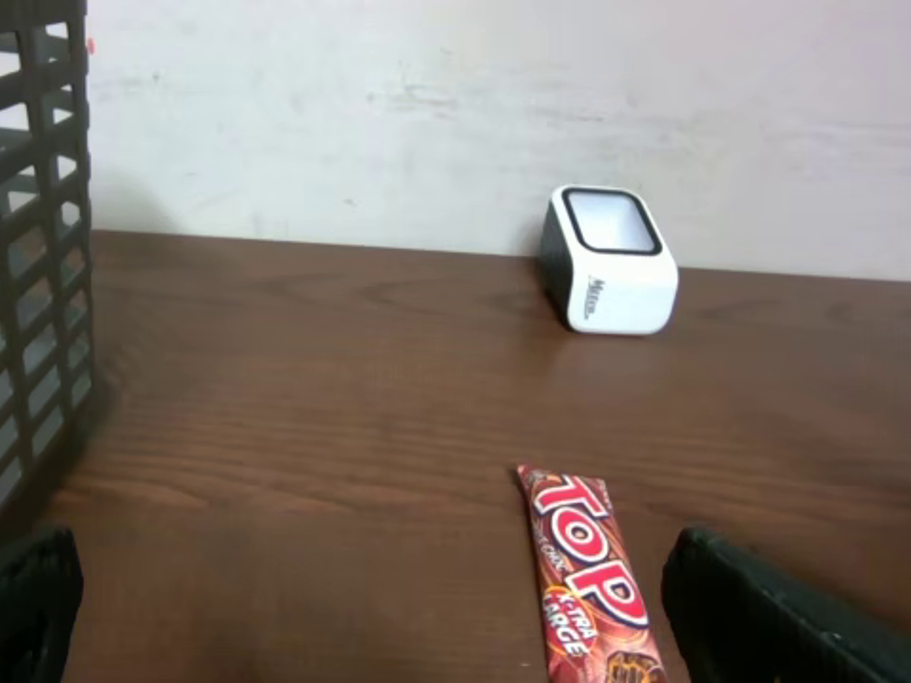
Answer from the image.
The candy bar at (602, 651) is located 205 mm from the end effector's fingertips.
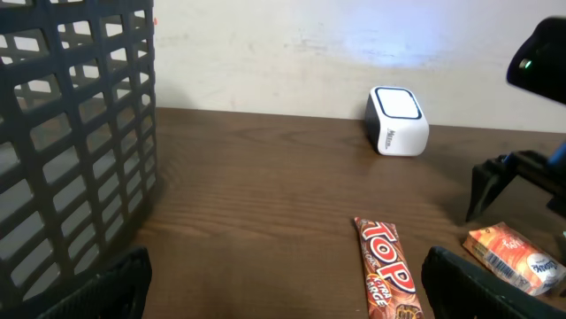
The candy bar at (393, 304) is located 204 mm from the end effector's fingertips.
